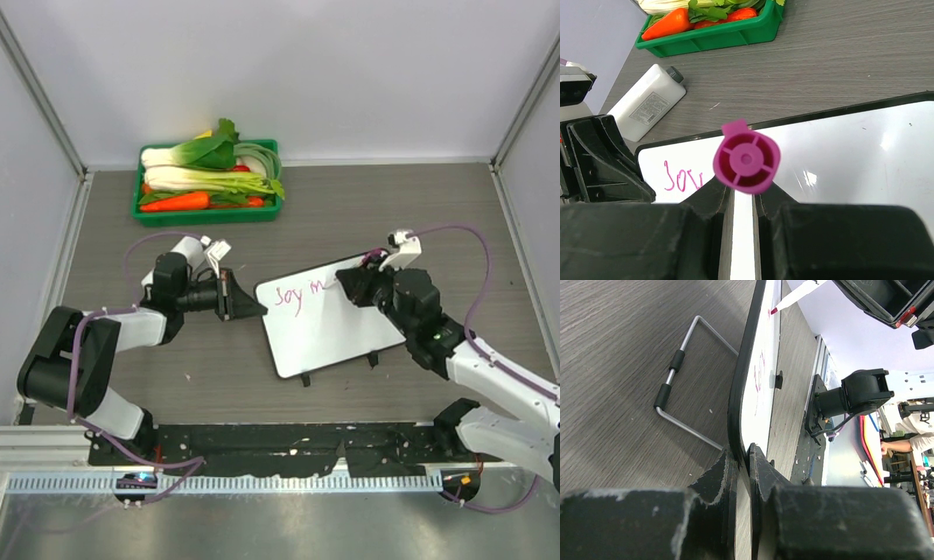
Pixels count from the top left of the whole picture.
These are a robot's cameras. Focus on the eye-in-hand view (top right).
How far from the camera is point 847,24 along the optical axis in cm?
34.9

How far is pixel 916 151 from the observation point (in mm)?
140

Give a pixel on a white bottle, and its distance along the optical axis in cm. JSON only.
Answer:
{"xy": [647, 104], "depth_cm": 44.9}

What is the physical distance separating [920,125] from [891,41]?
0.23m

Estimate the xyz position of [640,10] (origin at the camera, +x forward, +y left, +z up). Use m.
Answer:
(0.757, 0.357, 0.434)

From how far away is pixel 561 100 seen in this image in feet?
0.84

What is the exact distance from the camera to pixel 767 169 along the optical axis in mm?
65

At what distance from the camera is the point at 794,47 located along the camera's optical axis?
0.38m

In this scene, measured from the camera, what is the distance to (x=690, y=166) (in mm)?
228

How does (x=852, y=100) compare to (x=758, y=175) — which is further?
(x=852, y=100)

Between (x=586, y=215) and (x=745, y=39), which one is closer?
(x=586, y=215)

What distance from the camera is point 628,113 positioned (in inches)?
17.41

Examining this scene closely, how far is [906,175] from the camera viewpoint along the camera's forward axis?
0.475 feet

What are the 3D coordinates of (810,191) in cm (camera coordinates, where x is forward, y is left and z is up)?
(17.5, -4.8, -3.9)

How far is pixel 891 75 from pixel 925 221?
0.21 m

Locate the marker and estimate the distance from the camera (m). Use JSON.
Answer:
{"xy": [747, 162], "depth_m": 0.066}

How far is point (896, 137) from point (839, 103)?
0.575 ft

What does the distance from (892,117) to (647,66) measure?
0.61 m
